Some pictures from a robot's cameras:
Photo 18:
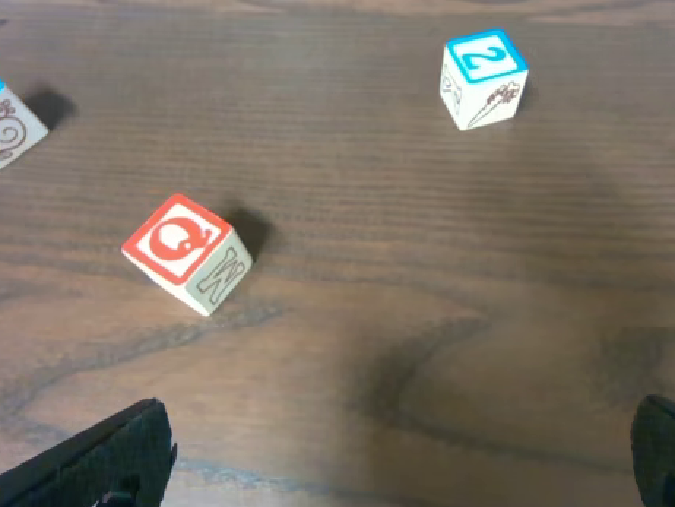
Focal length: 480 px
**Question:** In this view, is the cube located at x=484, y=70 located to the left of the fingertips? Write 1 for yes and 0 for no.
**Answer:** 0

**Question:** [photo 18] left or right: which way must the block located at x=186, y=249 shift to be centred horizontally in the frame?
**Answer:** Right.

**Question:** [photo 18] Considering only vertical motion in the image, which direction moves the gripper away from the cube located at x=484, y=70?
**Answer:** Down.

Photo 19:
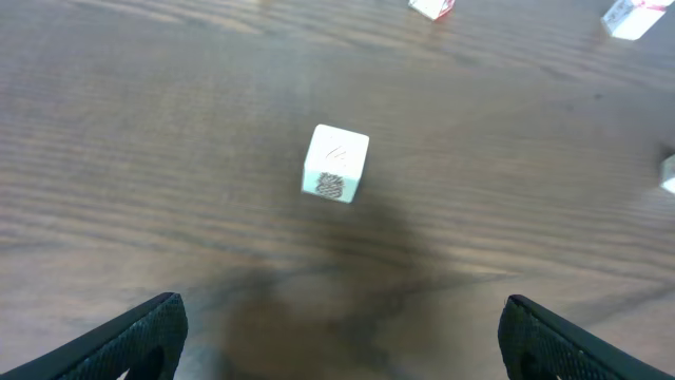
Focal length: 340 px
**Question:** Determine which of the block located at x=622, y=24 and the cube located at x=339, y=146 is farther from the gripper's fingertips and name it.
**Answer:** The block.

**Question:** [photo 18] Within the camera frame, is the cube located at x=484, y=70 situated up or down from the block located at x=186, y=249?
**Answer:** Up.

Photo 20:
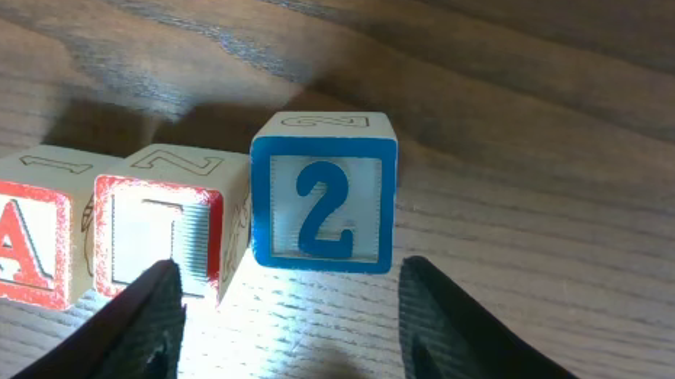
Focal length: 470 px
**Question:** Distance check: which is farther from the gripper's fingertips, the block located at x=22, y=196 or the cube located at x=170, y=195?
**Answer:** The block.

